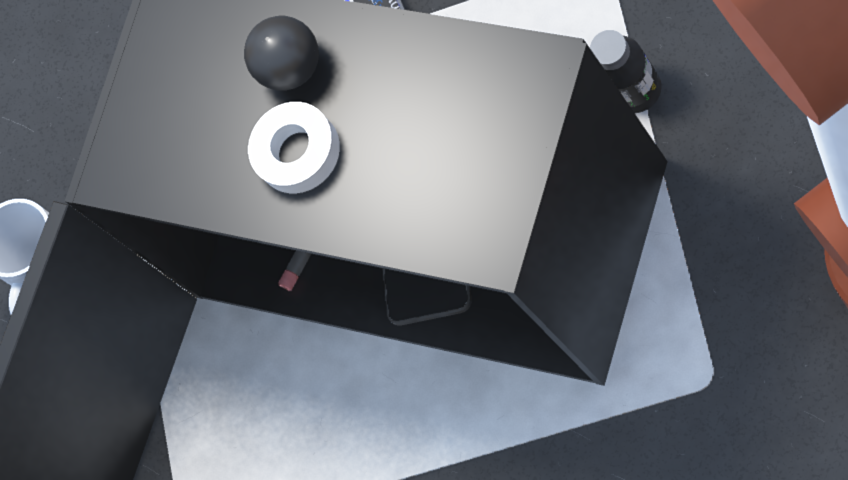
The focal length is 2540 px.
Measured from the camera, the ball @ (281, 53) is 189 centimetres away.
distance from the bottle @ (628, 68) to the ball @ (281, 53) is roughly 32 centimetres
Relative to the camera, the bottle @ (628, 68) sits at a depth of 206 centimetres.
Of the pair the surface at (499, 282) and the surface at (411, 281), the one farther out is the surface at (411, 281).
